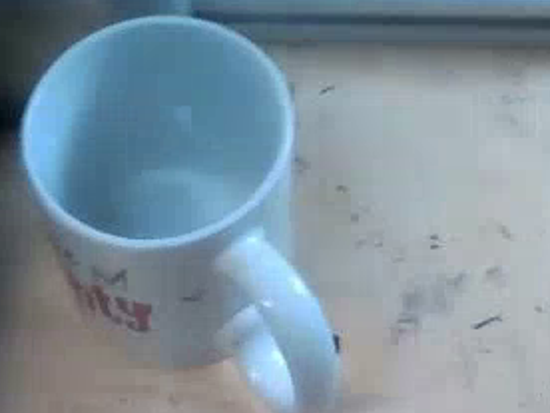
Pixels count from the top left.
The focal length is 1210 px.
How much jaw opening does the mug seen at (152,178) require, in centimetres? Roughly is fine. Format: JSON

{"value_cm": 7}

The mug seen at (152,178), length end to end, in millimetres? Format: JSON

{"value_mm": 117}

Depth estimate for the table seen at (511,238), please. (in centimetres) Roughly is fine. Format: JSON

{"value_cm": 43}

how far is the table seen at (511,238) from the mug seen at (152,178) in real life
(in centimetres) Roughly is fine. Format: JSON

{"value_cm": 13}

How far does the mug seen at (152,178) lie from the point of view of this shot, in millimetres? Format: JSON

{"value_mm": 428}

